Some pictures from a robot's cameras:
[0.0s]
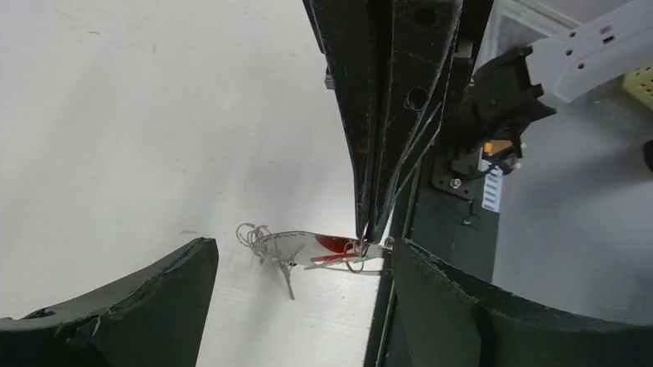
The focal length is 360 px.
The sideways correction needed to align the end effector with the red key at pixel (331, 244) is 1.6 cm right.
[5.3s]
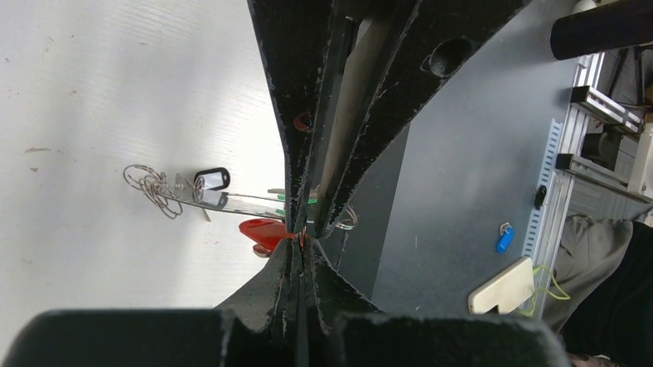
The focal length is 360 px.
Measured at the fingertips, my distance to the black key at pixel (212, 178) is 23.5 cm.
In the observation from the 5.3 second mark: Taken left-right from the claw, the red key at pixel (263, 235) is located 1.7 cm left.
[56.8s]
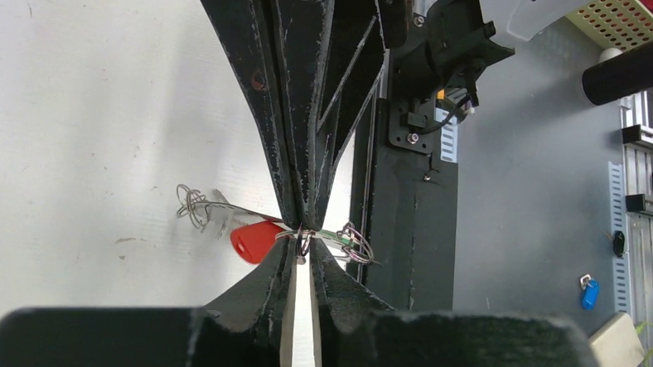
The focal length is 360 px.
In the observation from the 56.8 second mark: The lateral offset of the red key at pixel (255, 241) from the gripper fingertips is 5.2 cm left.
